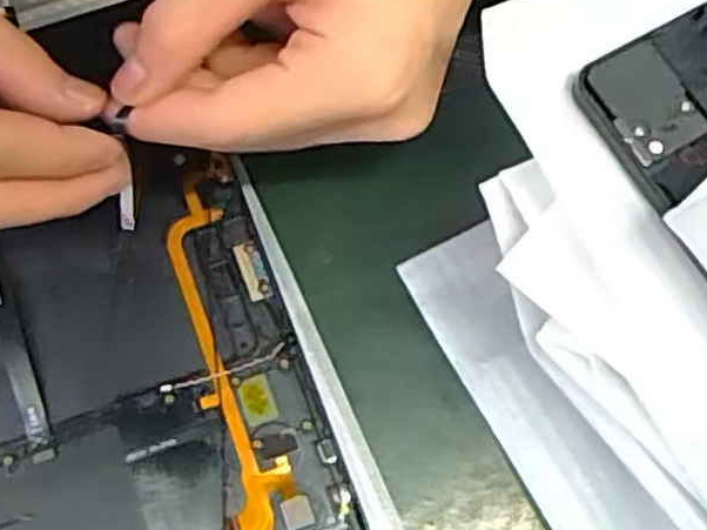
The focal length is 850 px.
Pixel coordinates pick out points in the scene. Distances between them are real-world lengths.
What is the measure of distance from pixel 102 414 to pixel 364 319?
0.303 feet

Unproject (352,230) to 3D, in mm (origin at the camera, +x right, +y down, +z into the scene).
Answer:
(-1, -12, 301)

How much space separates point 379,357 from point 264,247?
53 millimetres

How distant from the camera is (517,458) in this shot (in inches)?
10.94

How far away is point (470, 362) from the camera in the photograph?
0.28m

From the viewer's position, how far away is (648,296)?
222 millimetres

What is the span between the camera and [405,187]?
11.98 inches

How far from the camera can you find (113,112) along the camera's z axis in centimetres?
24.7

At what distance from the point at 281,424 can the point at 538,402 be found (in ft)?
0.27

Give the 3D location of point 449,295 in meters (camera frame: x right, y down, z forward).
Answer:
(0.031, 0.010, 0.291)

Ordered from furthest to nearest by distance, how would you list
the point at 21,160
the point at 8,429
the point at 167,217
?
the point at 167,217, the point at 8,429, the point at 21,160

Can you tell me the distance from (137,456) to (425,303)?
107 millimetres

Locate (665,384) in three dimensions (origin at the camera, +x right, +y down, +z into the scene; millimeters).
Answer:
(75, 29, 220)

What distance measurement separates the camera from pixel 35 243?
280mm

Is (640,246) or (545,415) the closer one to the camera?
(640,246)

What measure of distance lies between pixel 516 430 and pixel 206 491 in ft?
0.33

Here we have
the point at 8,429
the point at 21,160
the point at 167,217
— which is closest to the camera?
the point at 21,160

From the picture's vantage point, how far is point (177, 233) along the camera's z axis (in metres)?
0.29

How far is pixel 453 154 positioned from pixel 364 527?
0.13 metres

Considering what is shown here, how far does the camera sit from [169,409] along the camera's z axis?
0.27m

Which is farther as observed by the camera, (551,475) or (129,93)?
(551,475)

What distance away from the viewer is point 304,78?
22.3 cm
